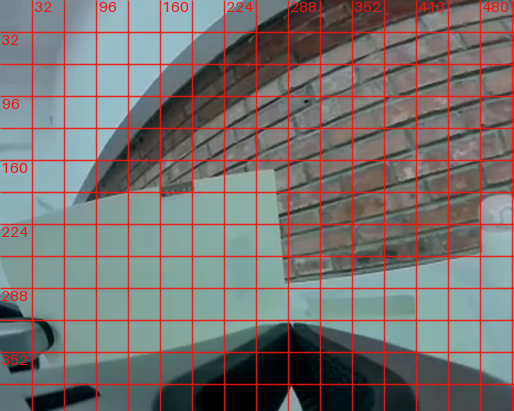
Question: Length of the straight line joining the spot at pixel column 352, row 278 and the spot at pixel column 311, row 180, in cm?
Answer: ~25.4cm

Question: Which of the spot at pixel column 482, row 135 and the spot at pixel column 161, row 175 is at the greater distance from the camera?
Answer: the spot at pixel column 161, row 175

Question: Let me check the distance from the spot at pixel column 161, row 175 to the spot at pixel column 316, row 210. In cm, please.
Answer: ~64.7cm

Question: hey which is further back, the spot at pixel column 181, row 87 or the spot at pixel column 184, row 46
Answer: the spot at pixel column 181, row 87

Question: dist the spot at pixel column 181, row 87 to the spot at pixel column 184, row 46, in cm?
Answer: ~19.8cm

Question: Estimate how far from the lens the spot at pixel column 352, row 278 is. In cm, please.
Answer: ~45.7cm

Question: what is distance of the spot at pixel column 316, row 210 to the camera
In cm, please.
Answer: ~51.0cm

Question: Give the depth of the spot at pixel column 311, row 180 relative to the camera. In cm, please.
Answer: ~50.8cm

